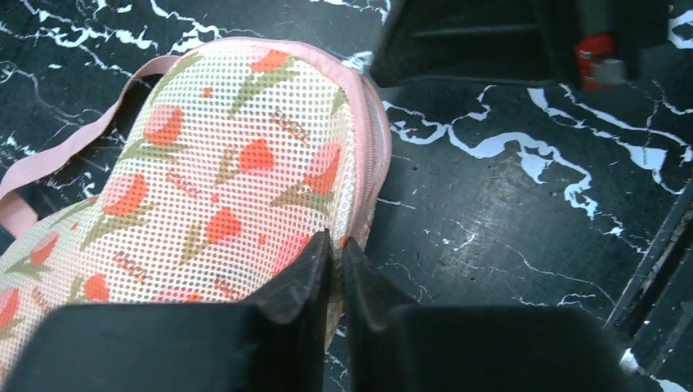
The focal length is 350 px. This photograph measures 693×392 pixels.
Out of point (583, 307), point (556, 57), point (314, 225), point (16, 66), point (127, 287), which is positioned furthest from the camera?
point (16, 66)

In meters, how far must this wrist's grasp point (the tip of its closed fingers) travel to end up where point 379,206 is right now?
0.08

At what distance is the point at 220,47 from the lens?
181 mm

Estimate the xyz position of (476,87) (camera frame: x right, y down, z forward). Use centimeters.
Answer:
(8.3, -6.8, 21.4)

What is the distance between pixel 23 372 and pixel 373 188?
13.2 centimetres

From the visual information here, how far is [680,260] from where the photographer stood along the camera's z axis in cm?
19.9

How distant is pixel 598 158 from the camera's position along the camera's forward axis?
0.20 metres

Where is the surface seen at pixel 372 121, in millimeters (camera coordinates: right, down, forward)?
(14, -34, 154)

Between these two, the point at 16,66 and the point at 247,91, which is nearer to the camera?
the point at 247,91

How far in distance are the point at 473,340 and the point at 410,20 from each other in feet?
0.40

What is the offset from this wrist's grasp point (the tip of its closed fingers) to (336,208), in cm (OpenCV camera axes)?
(0.0, -1.5, -0.5)

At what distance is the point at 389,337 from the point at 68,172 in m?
0.30

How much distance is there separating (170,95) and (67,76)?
13.7cm

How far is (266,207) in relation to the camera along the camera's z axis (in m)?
0.17

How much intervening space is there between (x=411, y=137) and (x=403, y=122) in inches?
0.42

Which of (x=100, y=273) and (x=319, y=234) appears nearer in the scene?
(x=319, y=234)

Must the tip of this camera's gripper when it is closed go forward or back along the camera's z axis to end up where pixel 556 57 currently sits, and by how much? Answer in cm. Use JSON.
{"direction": "back", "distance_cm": 5.0}

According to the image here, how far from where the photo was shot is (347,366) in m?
0.23

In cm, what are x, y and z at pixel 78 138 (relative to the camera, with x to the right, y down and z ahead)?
(-18.9, -4.4, 25.3)

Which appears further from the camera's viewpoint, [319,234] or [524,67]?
[319,234]

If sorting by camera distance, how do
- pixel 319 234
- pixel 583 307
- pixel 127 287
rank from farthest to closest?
pixel 583 307 > pixel 127 287 > pixel 319 234

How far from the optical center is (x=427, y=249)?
8.64 inches

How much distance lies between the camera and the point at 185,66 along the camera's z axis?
18.6 cm

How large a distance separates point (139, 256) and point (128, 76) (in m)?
0.14

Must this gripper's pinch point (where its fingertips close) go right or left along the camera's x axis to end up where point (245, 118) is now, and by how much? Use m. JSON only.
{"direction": "left", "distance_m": 0.045}

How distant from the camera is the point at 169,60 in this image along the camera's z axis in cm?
23.7

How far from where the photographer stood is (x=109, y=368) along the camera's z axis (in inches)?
1.18
